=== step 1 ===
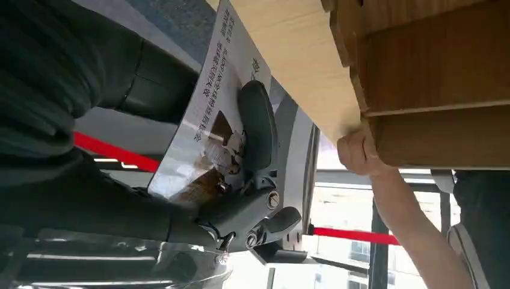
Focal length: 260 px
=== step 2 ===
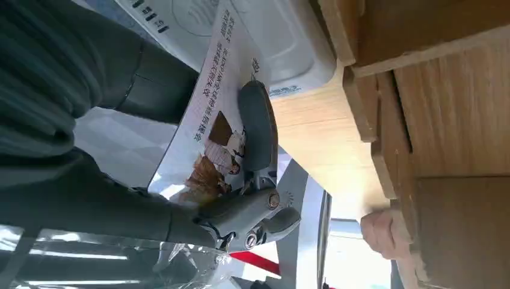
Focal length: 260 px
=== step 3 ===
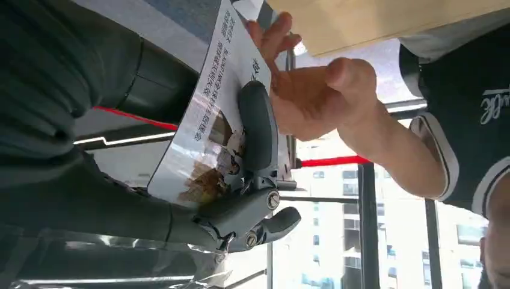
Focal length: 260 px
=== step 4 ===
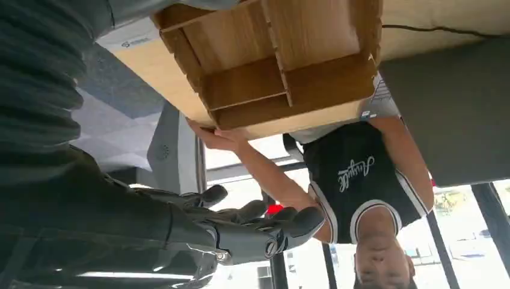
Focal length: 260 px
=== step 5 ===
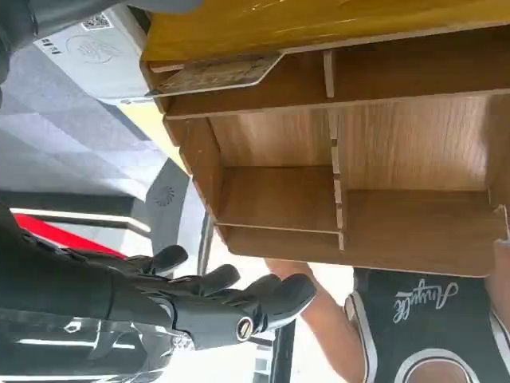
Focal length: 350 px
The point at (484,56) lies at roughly 16.3 centimetres from the camera.
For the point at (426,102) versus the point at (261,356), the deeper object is the point at (261,356).
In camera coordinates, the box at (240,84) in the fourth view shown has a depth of 31.1 centimetres.
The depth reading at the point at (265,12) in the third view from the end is 138.3 centimetres.
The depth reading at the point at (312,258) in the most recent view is 26.8 centimetres.
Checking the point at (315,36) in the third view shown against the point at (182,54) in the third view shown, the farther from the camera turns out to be the point at (182,54) in the third view shown.
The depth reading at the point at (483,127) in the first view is 11.9 centimetres.
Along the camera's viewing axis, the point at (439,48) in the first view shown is 12.0 centimetres out.
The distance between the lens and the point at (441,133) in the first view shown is 12.8 centimetres.
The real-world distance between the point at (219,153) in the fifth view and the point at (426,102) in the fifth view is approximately 15.0 centimetres.
